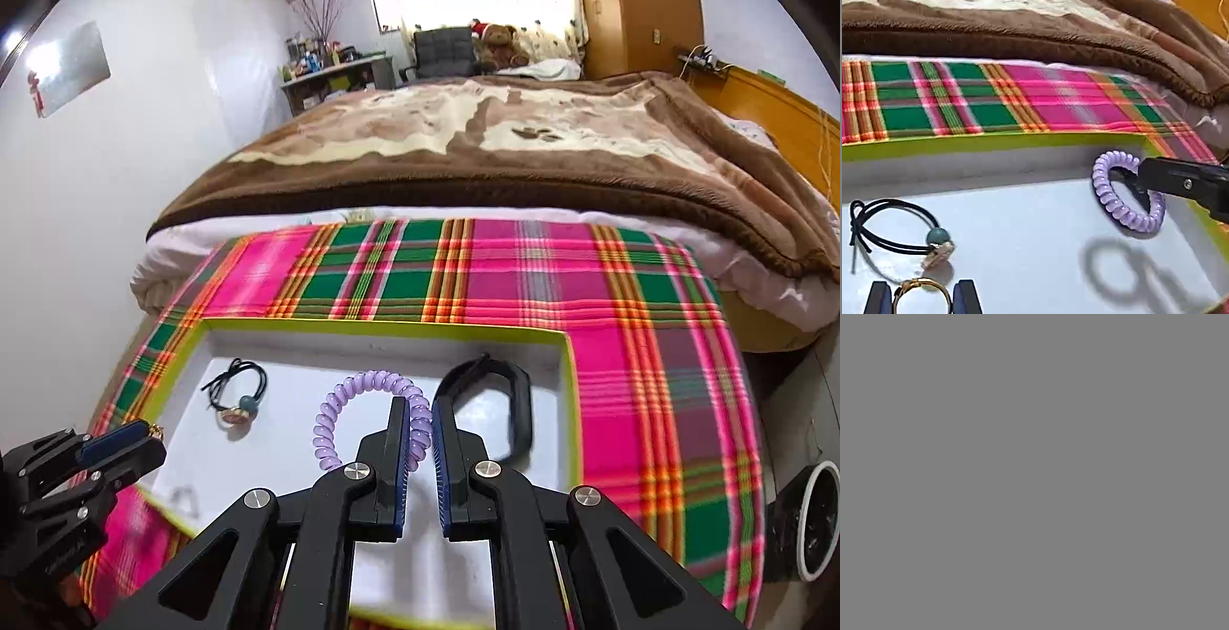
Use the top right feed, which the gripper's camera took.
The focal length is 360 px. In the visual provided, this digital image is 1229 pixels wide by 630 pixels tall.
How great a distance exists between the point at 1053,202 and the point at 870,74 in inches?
7.90

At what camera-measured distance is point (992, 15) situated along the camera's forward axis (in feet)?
2.24

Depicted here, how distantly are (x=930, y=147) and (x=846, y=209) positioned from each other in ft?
0.21

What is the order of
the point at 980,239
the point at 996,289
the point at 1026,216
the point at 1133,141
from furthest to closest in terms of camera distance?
the point at 1133,141 > the point at 1026,216 > the point at 980,239 > the point at 996,289

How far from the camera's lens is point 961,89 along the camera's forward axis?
1.075 feet

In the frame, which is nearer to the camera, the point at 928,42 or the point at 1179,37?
the point at 928,42

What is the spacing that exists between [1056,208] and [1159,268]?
87 mm

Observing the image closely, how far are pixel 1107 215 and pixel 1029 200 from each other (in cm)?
6.1

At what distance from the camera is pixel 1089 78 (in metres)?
0.44

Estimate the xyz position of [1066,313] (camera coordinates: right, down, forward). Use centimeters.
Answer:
(2.1, 8.4, 18.6)

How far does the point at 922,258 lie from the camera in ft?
0.58

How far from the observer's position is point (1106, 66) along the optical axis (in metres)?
0.61

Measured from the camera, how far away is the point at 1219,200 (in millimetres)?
148

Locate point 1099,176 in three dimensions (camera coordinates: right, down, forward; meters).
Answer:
(0.049, 0.014, 0.268)

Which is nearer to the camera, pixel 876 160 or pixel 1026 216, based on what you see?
pixel 876 160

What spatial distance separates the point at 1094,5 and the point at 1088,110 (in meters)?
0.97

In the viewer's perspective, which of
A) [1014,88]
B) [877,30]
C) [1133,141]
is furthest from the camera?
[877,30]

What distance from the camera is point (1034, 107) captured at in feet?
1.13

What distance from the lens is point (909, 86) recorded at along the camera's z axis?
12.01 inches

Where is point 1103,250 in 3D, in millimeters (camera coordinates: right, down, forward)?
(47, 59, 231)

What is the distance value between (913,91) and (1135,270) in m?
0.23

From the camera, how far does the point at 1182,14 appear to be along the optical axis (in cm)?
97.7

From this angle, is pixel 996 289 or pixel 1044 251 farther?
pixel 1044 251
